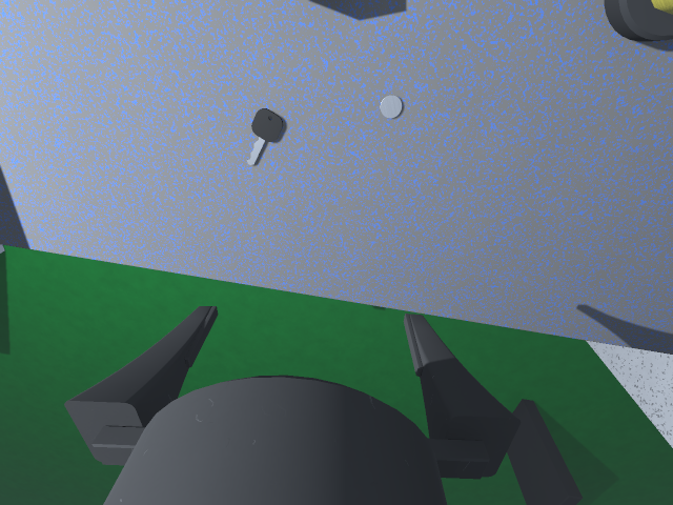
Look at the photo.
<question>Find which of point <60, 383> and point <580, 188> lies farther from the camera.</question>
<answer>Point <60, 383>.</answer>
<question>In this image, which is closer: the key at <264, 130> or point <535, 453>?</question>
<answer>The key at <264, 130>.</answer>
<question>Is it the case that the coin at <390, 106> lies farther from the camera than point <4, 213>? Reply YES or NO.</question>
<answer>NO.</answer>
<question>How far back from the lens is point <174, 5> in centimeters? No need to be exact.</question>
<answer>About 28 centimeters.</answer>
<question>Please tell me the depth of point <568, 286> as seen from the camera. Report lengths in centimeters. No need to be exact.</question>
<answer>About 39 centimeters.</answer>
